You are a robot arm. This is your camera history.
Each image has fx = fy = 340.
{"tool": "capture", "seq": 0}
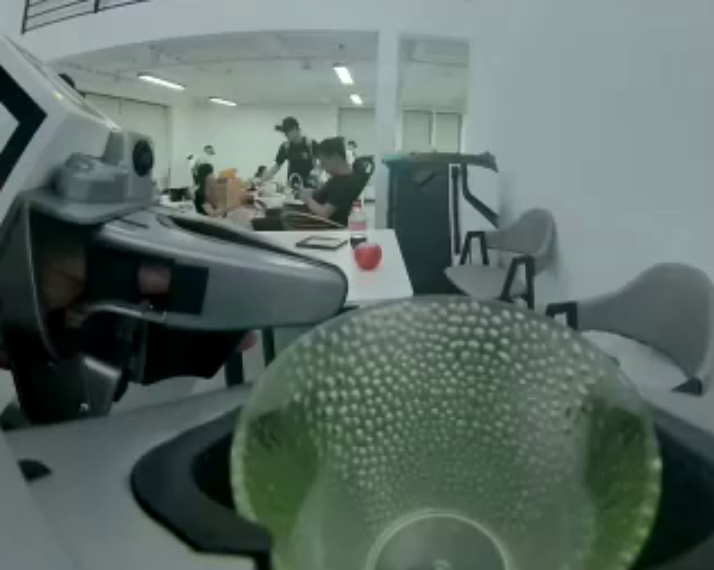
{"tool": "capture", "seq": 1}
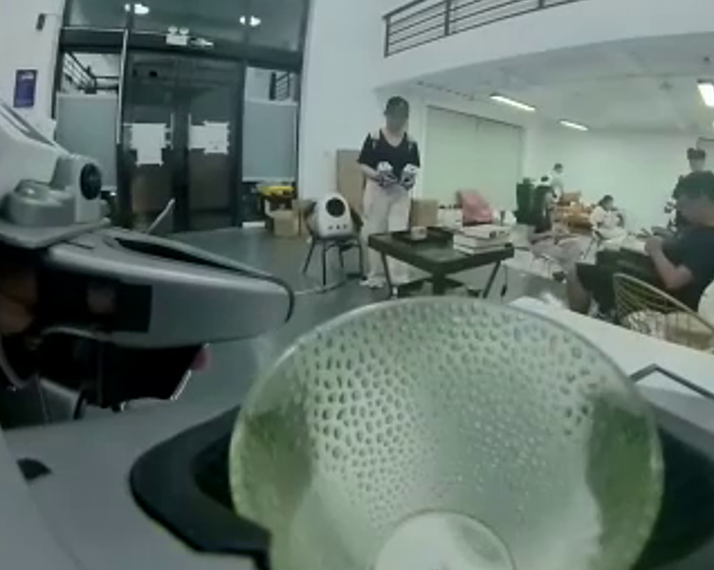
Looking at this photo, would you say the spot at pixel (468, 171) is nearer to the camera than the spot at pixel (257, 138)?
no
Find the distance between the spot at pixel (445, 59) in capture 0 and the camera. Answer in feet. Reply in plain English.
From the look of it, the spot at pixel (445, 59) in capture 0 is 12 ft from the camera.
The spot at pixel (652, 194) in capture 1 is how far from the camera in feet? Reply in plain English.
Along the camera's viewing axis, the spot at pixel (652, 194) in capture 1 is 14 ft out.
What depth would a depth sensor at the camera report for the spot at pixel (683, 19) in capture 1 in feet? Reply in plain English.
From where the picture was taken, the spot at pixel (683, 19) in capture 1 is about 4 ft away.
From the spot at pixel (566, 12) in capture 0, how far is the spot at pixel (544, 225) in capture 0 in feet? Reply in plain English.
The distance from the spot at pixel (566, 12) in capture 0 to the spot at pixel (544, 225) in capture 0 is 4 ft.
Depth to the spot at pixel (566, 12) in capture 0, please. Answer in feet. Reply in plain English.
The spot at pixel (566, 12) in capture 0 appears at a camera distance of 4 ft.
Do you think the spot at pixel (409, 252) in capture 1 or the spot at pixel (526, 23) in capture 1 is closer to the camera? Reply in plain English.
Looking at the spot at pixel (409, 252) in capture 1 and the spot at pixel (526, 23) in capture 1, the camera sits closer to the spot at pixel (409, 252) in capture 1.
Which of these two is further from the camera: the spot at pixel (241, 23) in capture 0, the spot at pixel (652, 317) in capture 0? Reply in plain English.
From the camera's viewpoint, the farther of the spot at pixel (241, 23) in capture 0 and the spot at pixel (652, 317) in capture 0 is the spot at pixel (241, 23) in capture 0.
